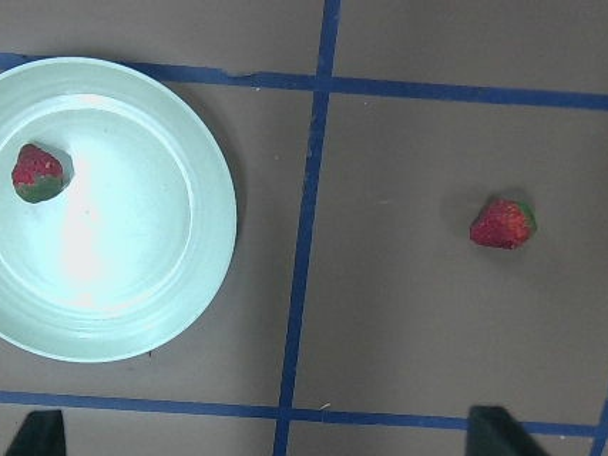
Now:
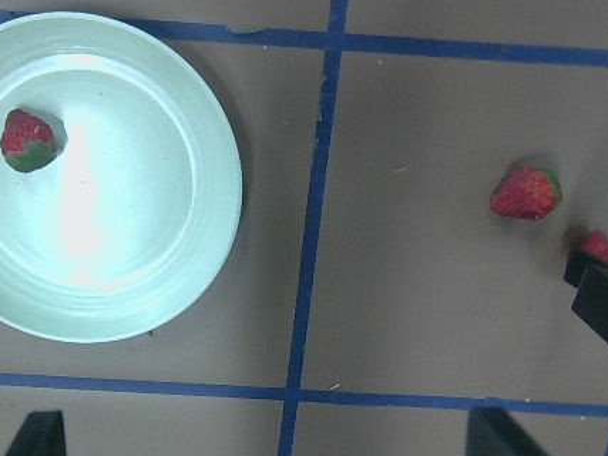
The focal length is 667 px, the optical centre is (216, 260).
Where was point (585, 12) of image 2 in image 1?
[555, 57]
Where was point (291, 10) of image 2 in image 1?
[282, 55]
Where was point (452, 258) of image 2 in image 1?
[434, 285]
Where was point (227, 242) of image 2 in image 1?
[222, 269]
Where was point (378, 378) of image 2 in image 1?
[365, 398]
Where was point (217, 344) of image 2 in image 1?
[213, 365]
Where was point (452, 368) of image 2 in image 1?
[436, 389]
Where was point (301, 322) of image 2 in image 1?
[292, 345]
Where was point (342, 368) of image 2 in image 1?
[331, 388]
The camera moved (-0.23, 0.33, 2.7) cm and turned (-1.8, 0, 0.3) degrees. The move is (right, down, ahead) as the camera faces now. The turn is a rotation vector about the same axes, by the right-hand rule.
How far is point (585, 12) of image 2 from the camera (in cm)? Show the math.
Same point in image 1: (555, 57)
Lens distortion: small
With the camera's turn undone = (555, 57) rotated by (1.8, 0, -0.3) degrees = (557, 32)
Shift in x = 557 - 585 = -28 px
Pixels from centre = 557 - 216 = 341 px
Depth = (focal length * move right - pixels from centre * move ahead) / shift = (667 * (-0.23) - 341 * 2.7) / (-28) = (-153.41 - 920.7) / (-28) = -1074.11 / (-28) = 38.4 cm
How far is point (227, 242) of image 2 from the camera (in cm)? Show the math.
Same point in image 1: (222, 269)
Lens distortion: small
With the camera's turn undone = (222, 269) rotated by (1.8, 0, -0.3) degrees = (222, 248)
Shift in y = 248 - 242 = 6 px, too small to triangulate
Depth ≈ 40.5 cm
